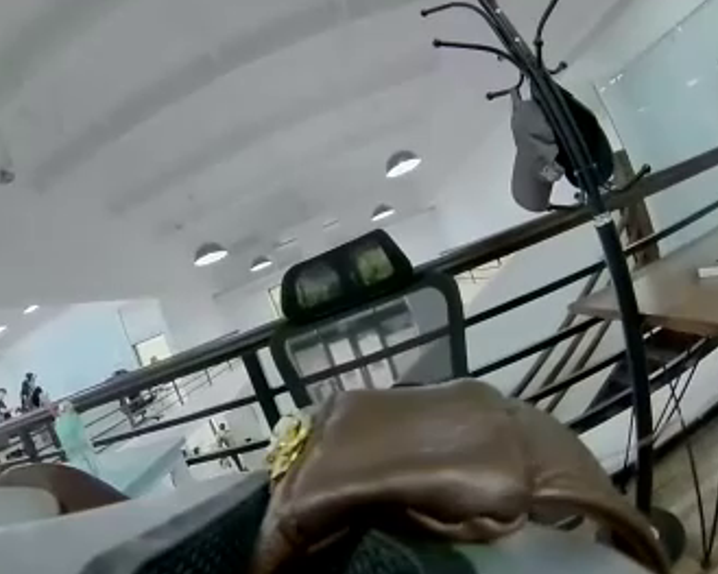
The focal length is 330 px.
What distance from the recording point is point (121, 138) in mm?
3112

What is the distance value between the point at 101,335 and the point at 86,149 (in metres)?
3.89

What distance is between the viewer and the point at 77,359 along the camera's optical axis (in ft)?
15.71

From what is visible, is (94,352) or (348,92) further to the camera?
(94,352)

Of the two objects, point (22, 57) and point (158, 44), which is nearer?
point (22, 57)

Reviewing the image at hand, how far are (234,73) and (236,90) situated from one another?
0.26m

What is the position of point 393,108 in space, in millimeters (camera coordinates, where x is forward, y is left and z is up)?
(4419, -557, 2488)

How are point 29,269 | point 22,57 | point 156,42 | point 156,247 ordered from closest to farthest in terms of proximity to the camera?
point 22,57 → point 156,42 → point 29,269 → point 156,247

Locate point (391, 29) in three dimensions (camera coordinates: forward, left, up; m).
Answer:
(3.299, -0.491, 2.889)

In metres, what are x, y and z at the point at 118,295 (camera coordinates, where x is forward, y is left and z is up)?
(4.922, 4.299, -0.101)

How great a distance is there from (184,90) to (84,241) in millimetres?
2848

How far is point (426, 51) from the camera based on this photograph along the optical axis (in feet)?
12.13

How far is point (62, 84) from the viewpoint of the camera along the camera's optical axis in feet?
6.27

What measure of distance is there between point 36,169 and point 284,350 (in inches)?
163.22

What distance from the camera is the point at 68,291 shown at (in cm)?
411.8

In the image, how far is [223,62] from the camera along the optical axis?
2.96m

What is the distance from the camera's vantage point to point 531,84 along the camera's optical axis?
2.354 ft

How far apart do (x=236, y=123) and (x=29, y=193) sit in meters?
2.85

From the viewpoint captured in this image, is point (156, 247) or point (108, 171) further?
point (156, 247)

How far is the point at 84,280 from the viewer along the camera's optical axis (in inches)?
168.66

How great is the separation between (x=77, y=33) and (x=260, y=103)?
7.650ft

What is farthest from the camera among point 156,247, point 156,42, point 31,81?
point 156,247

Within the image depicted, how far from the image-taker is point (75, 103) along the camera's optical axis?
2219mm
